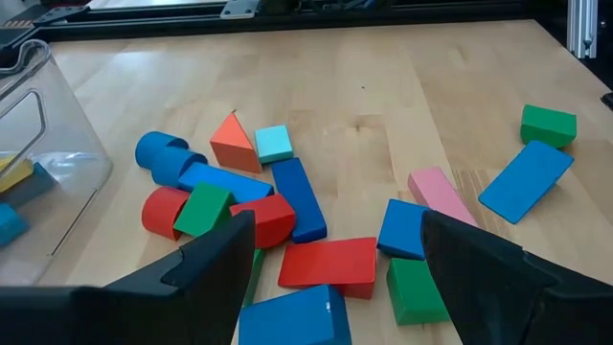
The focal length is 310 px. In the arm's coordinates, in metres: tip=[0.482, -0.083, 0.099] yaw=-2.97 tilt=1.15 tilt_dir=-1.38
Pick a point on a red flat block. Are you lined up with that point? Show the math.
Red flat block: pixel (329, 263)
Where the gripper would land if lowered straight down: (334, 315)
Error right in the image ≈ -0.001 m
Error up in the image ≈ 0.034 m
Image right, in the arm's axes = (cos(yaw), sin(yaw)) = (cos(-2.97), sin(-2.97)) = (-0.985, -0.171)
Image up, in the arm's axes = (-sin(yaw), cos(yaw)) = (0.171, -0.985)
Move = error right * image right + error up * image up = -0.001 * (-0.985, -0.171) + 0.034 * (0.171, -0.985) = (0.007, -0.033) m
Goal = tip + move = (0.482, -0.083) + (0.007, -0.033) = (0.489, -0.116) m
Length of the move = sqrt(0.007^2 + (-0.033)^2) = 0.034 m
Lined up (within 0.02 m)? 0.034 >= 0.02, so no
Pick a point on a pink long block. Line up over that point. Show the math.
Pink long block: pixel (440, 192)
Where the gripper would land if lowered straight down: (334, 315)
Error right in the image ≈ 0.081 m
Error up in the image ≈ 0.086 m
Image right, in the arm's axes = (cos(yaw), sin(yaw)) = (cos(-2.97), sin(-2.97)) = (-0.985, -0.171)
Image up, in the arm's axes = (-sin(yaw), cos(yaw)) = (0.171, -0.985)
Move = error right * image right + error up * image up = 0.081 * (-0.985, -0.171) + 0.086 * (0.171, -0.985) = (-0.065, -0.099) m
Goal = tip + move = (0.482, -0.083) + (-0.065, -0.099) = (0.417, -0.182) m
Length of the move = sqrt((-0.065)^2 + (-0.099)^2) = 0.118 m
Lined up already (within 0.02 m)? 0.118 >= 0.02, so no
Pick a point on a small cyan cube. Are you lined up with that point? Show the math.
Small cyan cube: pixel (275, 144)
Where the gripper would land if lowered straight down: (334, 315)
Error right in the image ≈ -0.042 m
Error up in the image ≈ 0.142 m
Image right, in the arm's axes = (cos(yaw), sin(yaw)) = (cos(-2.97), sin(-2.97)) = (-0.985, -0.171)
Image up, in the arm's axes = (-sin(yaw), cos(yaw)) = (0.171, -0.985)
Move = error right * image right + error up * image up = -0.042 * (-0.985, -0.171) + 0.142 * (0.171, -0.985) = (0.066, -0.133) m
Goal = tip + move = (0.482, -0.083) + (0.066, -0.133) = (0.548, -0.216) m
Length of the move = sqrt(0.066^2 + (-0.133)^2) = 0.148 m
Lined up (within 0.02 m)? 0.148 >= 0.02, so no
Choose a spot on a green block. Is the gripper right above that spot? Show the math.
Green block: pixel (549, 125)
Where the gripper would land if lowered straight down: (334, 315)
Error right in the image ≈ 0.184 m
Error up in the image ≈ 0.144 m
Image right, in the arm's axes = (cos(yaw), sin(yaw)) = (cos(-2.97), sin(-2.97)) = (-0.985, -0.171)
Image up, in the arm's axes = (-sin(yaw), cos(yaw)) = (0.171, -0.985)
Move = error right * image right + error up * image up = 0.184 * (-0.985, -0.171) + 0.144 * (0.171, -0.985) = (-0.157, -0.173) m
Goal = tip + move = (0.482, -0.083) + (-0.157, -0.173) = (0.325, -0.256) m
Length of the move = sqrt((-0.157)^2 + (-0.173)^2) = 0.234 m
Lined up (within 0.02 m)? 0.234 >= 0.02, so no
